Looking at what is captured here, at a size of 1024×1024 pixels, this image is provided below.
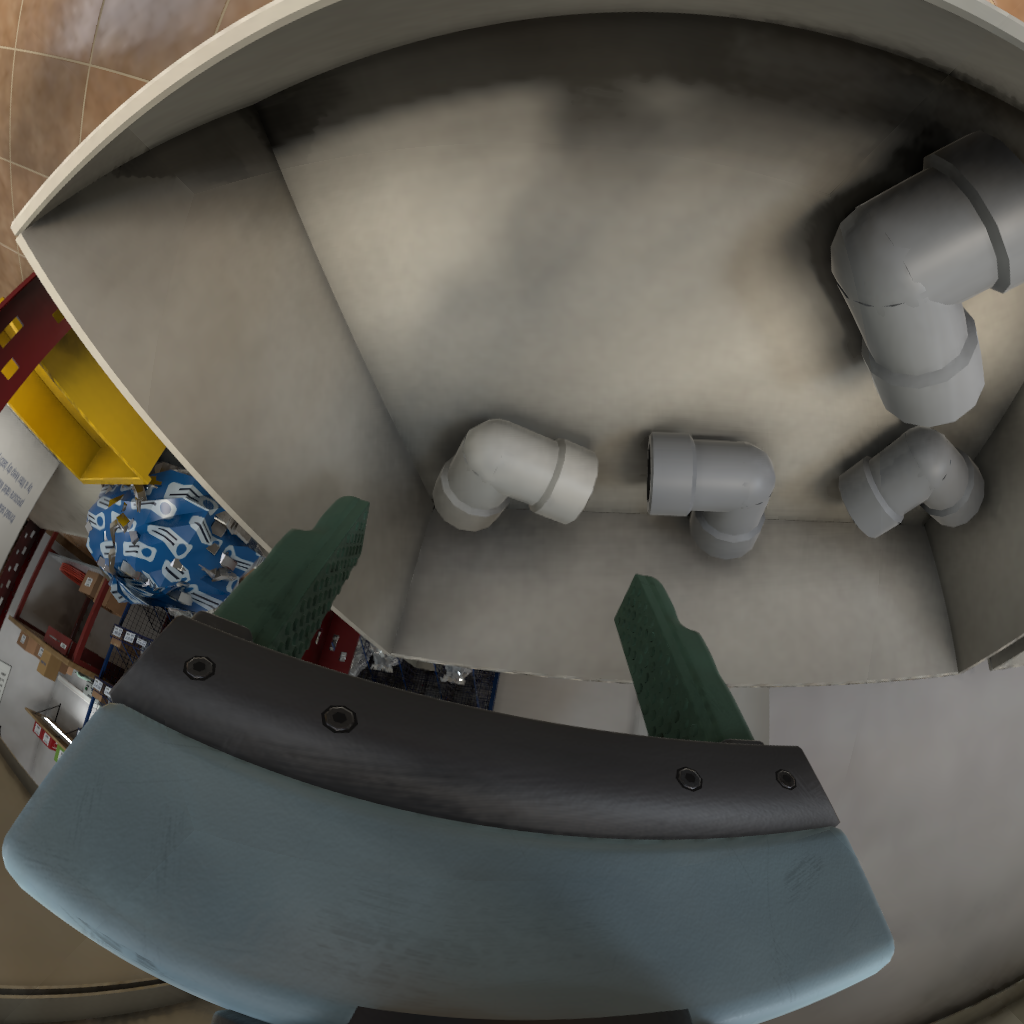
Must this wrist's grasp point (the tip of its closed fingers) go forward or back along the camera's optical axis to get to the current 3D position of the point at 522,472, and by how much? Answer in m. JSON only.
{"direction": "forward", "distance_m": 0.044}

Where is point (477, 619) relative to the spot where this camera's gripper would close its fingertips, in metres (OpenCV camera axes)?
(-0.013, 0.038, 0.085)

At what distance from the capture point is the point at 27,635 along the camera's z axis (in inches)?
81.73

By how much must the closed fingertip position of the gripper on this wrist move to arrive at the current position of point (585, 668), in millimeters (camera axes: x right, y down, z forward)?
(39, 57, 60)

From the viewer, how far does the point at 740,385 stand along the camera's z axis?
0.172 m

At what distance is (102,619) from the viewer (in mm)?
2785

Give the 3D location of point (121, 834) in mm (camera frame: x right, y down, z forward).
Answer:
(-38, 31, 27)

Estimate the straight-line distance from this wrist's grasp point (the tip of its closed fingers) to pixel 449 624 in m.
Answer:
0.099

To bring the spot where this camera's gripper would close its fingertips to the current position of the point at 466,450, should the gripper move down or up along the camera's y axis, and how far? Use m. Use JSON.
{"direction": "up", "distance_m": 0.043}

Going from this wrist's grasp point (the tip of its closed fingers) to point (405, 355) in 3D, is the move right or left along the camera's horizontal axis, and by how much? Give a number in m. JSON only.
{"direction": "left", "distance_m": 0.041}

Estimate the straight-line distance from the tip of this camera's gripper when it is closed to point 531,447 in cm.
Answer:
6.4

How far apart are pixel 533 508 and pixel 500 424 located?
0.133ft

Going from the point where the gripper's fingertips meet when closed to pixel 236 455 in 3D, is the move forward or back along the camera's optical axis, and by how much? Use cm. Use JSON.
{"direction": "back", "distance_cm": 2.5}

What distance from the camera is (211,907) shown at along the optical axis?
0.083ft

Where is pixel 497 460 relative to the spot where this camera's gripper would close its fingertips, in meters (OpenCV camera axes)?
(-0.002, -0.038, 0.041)

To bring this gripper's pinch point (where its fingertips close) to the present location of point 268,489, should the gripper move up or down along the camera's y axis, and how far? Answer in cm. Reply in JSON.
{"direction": "up", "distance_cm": 2.5}

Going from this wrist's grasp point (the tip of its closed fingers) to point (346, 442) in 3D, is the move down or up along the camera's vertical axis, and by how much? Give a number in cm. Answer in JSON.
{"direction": "up", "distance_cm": 4.6}

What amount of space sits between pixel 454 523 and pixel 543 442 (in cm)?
6.1

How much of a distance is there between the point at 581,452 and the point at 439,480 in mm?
69

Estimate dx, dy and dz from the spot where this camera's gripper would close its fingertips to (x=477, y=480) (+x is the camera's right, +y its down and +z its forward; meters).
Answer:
(-0.010, -0.031, 0.049)
